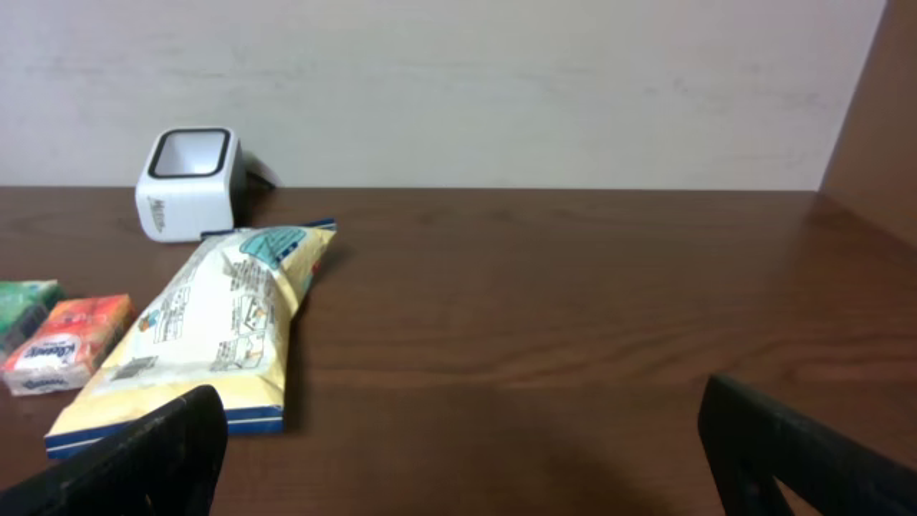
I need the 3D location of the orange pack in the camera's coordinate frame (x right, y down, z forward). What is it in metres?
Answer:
(-0.255, 0.069, 0.292)
